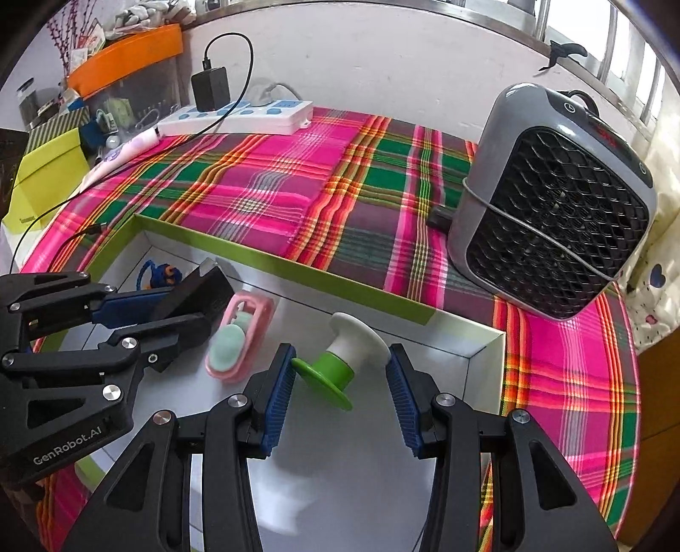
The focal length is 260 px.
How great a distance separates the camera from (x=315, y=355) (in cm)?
12.8

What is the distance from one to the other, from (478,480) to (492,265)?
0.384 feet

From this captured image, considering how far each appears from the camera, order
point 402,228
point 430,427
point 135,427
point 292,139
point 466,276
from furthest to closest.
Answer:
point 292,139 → point 402,228 → point 466,276 → point 135,427 → point 430,427

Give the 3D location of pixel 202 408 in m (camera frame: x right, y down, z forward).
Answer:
(-0.069, 0.063, 0.109)

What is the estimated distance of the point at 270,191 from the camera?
20.3cm

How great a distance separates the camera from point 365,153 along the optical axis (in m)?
0.250

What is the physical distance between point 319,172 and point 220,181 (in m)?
0.093

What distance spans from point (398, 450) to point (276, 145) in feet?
0.964

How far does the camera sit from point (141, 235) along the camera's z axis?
5.97 inches

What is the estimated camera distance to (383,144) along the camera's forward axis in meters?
0.267

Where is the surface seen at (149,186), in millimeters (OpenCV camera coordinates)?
(-206, -108, 217)

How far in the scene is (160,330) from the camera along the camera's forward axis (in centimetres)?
9.8

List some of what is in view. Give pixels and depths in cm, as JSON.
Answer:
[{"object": "spool", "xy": [344, 357], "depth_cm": 10.4}]

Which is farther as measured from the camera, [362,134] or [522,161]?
[362,134]

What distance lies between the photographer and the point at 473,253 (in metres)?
0.134

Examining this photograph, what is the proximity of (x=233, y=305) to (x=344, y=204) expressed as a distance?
119 mm

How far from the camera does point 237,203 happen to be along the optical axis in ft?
0.637

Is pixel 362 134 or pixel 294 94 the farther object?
pixel 294 94
